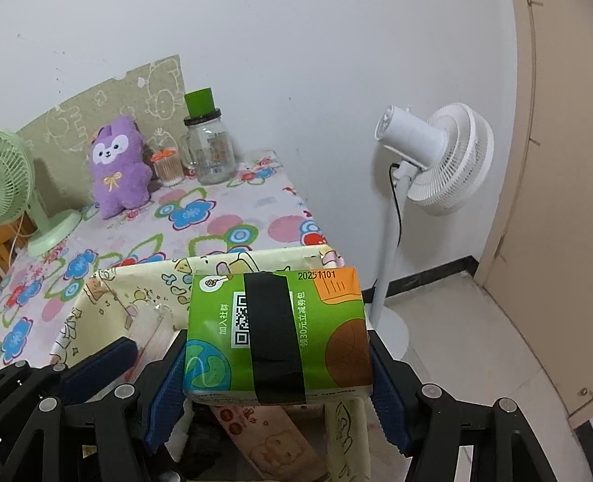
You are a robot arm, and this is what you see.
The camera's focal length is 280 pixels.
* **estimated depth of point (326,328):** 10.1 cm
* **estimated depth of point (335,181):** 76.7 cm
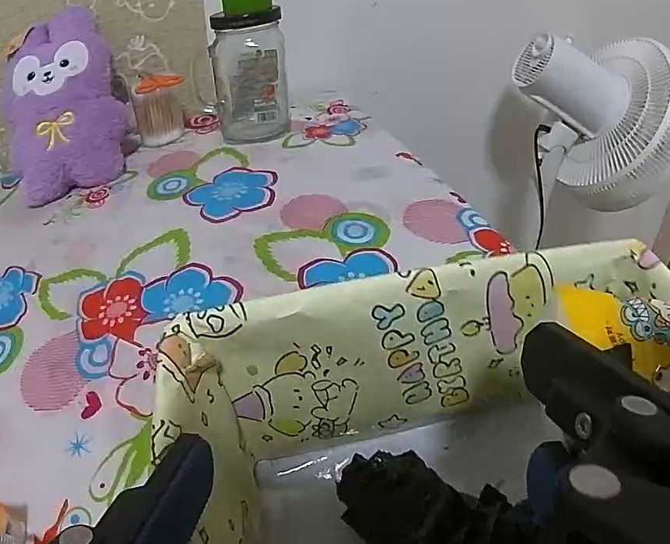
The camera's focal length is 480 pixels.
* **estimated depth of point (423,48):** 64.9 cm
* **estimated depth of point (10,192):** 48.5 cm
